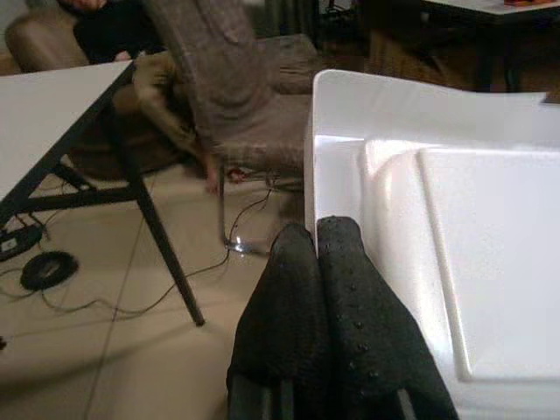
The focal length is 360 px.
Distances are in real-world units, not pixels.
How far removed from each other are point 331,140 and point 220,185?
3.033 feet

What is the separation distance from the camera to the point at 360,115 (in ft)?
0.501

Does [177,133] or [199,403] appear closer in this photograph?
[199,403]

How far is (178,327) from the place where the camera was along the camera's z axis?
1.001 metres

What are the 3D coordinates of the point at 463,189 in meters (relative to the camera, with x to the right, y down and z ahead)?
(0.058, -0.007, 0.115)

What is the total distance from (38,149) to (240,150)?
0.579 meters

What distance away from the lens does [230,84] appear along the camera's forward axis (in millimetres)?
992

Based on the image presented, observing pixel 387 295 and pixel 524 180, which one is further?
pixel 524 180

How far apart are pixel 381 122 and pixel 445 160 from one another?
0.144 ft

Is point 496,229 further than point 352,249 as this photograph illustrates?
Yes

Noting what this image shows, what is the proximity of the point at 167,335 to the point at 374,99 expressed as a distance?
986 mm

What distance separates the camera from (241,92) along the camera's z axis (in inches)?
40.81

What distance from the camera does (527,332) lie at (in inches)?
3.73

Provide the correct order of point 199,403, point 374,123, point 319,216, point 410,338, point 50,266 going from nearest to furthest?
1. point 410,338
2. point 319,216
3. point 374,123
4. point 199,403
5. point 50,266

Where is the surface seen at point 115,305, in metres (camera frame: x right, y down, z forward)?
(-0.504, 0.283, 1.074)

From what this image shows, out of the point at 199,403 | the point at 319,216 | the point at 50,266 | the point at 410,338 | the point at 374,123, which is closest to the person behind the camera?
the point at 410,338

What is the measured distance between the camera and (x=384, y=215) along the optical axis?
0.115m

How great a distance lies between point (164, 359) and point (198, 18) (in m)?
0.880

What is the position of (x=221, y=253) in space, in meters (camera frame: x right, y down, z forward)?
(-0.208, 0.141, 1.209)

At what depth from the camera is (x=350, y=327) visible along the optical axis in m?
0.060

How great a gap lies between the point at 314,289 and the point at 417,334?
19 millimetres

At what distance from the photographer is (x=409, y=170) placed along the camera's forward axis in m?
0.121

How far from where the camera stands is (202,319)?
3.276 feet
